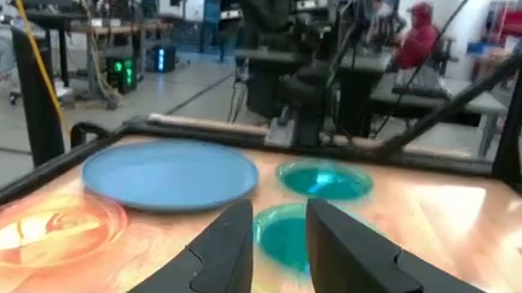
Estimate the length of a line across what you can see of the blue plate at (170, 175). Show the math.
Actual span ≈ 25.6 cm
Edge pixels: (81, 176), (257, 176)
Span in the image = 257 − 81 = 176 px
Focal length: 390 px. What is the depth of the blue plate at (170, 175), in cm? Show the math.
Depth = focal length × actual span ÷ span in the image = 390 × 25.6 ÷ 176 = 56.7 cm
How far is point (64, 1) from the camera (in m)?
4.188
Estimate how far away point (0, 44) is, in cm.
405.7
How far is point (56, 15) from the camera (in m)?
3.950
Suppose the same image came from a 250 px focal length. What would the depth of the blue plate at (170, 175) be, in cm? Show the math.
Depth = focal length × actual span ÷ span in the image = 250 × 25.6 ÷ 176 = 36.4 cm
